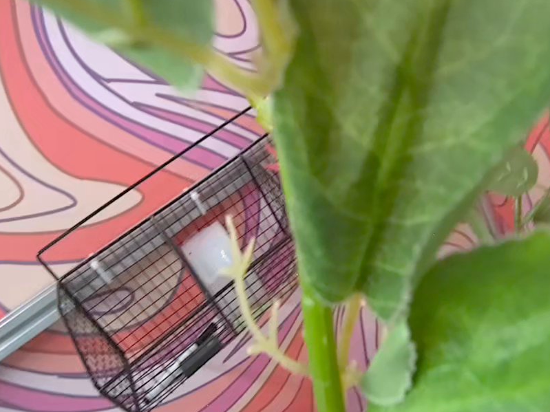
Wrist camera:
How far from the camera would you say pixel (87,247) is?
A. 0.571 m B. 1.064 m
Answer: A.
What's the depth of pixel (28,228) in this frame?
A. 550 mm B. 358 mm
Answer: A.
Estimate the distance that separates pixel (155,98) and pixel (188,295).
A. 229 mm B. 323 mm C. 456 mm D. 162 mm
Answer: A.
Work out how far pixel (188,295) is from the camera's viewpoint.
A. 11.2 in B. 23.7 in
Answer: B.
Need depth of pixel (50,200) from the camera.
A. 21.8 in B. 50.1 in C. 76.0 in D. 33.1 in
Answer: A.
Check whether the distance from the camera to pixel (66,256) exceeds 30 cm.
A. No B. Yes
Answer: B.
